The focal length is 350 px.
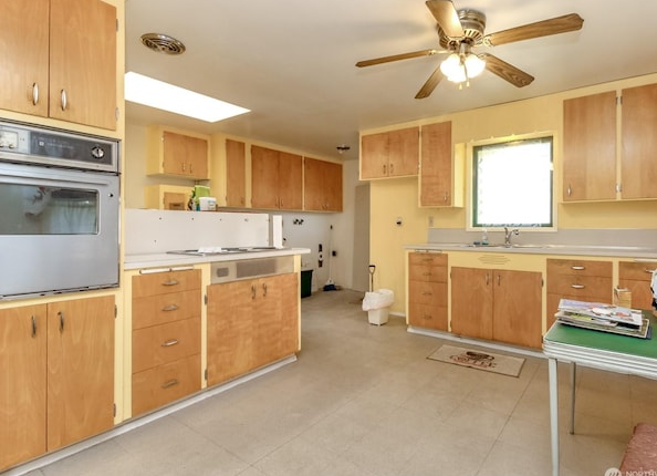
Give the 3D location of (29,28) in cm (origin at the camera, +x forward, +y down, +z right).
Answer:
(168, -98, -139)

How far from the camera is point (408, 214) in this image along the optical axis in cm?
465

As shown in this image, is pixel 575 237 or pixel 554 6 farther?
pixel 575 237

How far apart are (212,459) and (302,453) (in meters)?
0.45

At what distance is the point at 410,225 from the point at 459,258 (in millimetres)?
1105

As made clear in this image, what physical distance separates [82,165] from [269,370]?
6.41 ft

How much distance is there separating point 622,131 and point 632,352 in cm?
280

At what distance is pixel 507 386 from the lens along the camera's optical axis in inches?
102

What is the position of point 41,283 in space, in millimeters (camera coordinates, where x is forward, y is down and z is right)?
(1696, 218, -1356)

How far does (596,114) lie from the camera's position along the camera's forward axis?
316 cm

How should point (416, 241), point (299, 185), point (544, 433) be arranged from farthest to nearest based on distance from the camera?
point (299, 185)
point (416, 241)
point (544, 433)

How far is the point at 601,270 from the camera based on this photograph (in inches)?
113

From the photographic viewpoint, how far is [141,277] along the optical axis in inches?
81.3

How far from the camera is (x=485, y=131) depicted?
12.4 feet

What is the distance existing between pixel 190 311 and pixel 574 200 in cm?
344

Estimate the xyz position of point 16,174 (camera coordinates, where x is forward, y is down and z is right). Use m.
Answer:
(1.64, -0.29, -1.42)

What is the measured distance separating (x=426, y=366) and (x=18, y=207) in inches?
114

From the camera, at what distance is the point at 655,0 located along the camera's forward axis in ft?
6.57

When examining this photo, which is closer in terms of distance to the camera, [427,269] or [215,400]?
[215,400]

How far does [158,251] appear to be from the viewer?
2731 millimetres

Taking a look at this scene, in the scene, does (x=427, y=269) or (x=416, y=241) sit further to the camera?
(x=416, y=241)

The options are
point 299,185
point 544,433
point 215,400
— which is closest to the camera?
point 544,433

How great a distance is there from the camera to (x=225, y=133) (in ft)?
16.0
